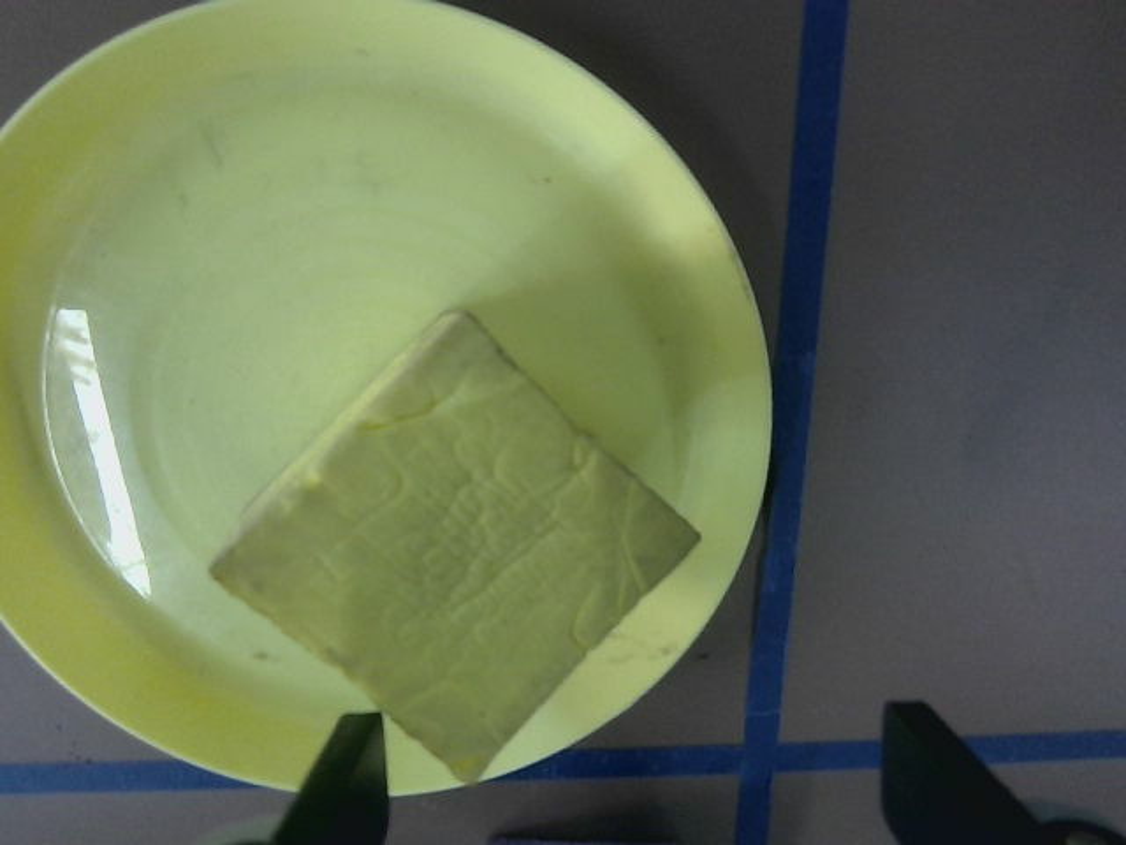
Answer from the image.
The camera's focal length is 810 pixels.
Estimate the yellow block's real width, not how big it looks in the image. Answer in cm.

Around 6.5 cm

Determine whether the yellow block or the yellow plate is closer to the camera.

The yellow block

